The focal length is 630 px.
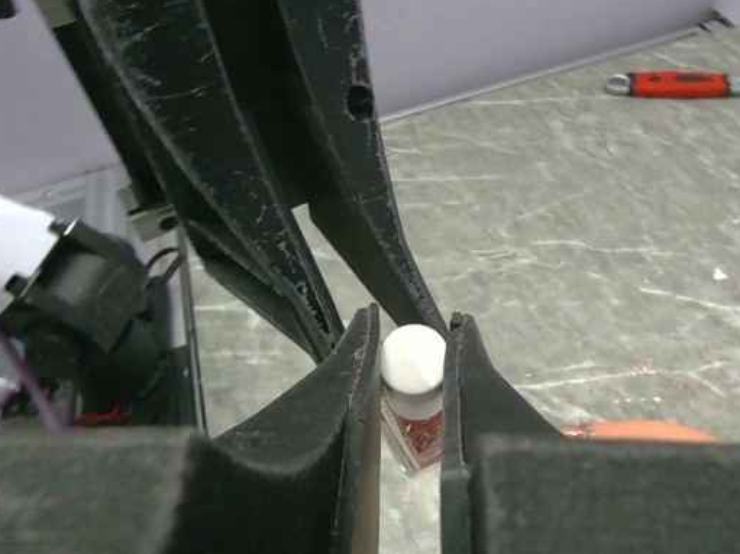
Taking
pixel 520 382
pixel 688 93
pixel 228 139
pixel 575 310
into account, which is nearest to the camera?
pixel 228 139

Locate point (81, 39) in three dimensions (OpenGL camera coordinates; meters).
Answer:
(-0.066, 0.055, -0.150)

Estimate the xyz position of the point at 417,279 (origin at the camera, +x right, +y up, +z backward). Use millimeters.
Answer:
(13, -1, -171)

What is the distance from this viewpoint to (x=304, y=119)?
164mm

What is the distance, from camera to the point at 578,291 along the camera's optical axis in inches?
20.36

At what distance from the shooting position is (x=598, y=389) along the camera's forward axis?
0.46 m

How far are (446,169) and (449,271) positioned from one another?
0.14m

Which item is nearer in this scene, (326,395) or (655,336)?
(326,395)

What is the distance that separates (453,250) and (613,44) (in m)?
0.43

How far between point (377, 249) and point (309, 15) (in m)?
0.06

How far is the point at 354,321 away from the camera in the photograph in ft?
0.45

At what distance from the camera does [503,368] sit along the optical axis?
0.49m

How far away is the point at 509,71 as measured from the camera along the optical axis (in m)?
0.77

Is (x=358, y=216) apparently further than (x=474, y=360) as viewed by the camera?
Yes

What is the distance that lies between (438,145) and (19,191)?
0.47m

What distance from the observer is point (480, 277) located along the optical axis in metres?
0.55

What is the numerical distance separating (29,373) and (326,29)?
0.38 m

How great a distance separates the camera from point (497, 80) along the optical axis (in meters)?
0.78

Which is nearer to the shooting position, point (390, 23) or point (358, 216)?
point (358, 216)

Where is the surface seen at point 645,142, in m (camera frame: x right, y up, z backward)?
(0.285, 0.139, -0.616)

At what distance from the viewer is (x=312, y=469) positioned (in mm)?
63

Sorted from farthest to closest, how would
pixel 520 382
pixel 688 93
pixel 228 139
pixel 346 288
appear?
pixel 688 93 → pixel 346 288 → pixel 520 382 → pixel 228 139

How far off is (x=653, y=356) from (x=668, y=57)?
16.77 inches
